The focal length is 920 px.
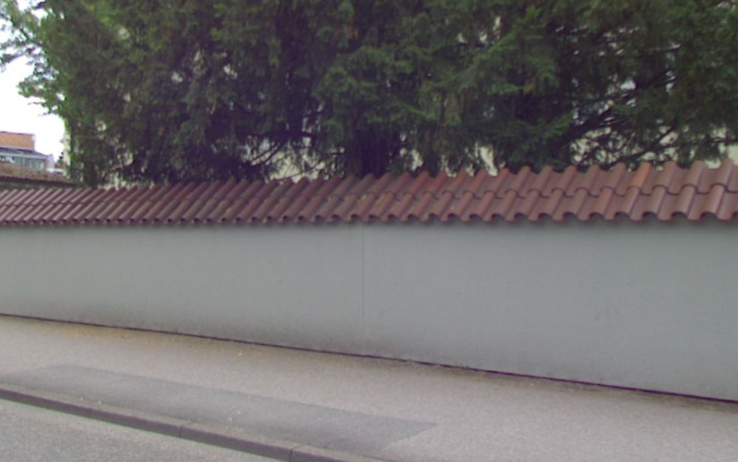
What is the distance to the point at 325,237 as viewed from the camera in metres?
9.60

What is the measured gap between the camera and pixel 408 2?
9.96 meters

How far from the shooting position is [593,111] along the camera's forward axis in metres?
12.5

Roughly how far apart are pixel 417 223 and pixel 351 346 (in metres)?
1.42

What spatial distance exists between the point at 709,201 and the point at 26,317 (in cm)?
883

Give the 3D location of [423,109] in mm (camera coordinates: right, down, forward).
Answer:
(543, -1229, 9781)

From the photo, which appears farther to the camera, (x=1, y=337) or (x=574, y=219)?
(x=1, y=337)

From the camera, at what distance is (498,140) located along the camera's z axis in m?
10.5

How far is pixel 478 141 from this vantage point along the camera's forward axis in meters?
10.3

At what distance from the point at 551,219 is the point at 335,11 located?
115 inches

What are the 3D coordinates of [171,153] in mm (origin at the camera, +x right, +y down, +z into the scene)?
(-2785, -1060, 12717)

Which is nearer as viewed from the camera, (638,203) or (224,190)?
(638,203)

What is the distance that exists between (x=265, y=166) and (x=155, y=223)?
2.68 m

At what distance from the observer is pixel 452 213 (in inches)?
342

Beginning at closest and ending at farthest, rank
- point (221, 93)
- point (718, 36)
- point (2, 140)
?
1. point (718, 36)
2. point (221, 93)
3. point (2, 140)

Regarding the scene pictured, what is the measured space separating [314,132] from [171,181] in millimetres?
2371

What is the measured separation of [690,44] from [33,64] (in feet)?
54.4

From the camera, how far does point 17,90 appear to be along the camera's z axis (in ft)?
83.2

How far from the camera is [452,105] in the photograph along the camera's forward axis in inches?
372

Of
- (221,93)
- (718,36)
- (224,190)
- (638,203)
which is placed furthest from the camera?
(224,190)

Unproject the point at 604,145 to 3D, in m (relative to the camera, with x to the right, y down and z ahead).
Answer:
(3.11, -1.13, 12.94)

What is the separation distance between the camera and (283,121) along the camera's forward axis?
10.9 metres
